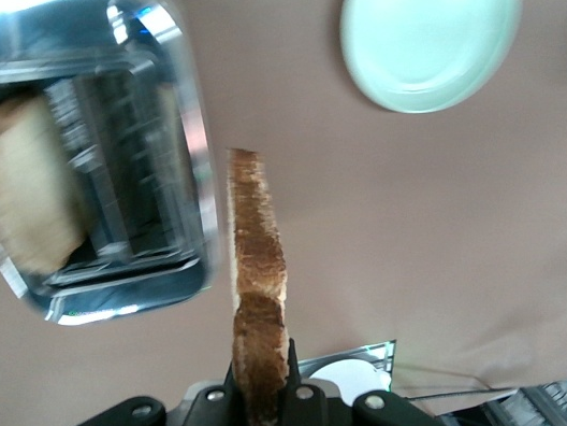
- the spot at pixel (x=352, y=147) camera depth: 0.516m
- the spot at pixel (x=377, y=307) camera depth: 0.664m
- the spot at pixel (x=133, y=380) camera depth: 0.625m
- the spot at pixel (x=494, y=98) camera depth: 0.529m
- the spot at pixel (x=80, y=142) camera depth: 0.269m
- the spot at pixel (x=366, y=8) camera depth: 0.428m
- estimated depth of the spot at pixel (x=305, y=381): 0.131m
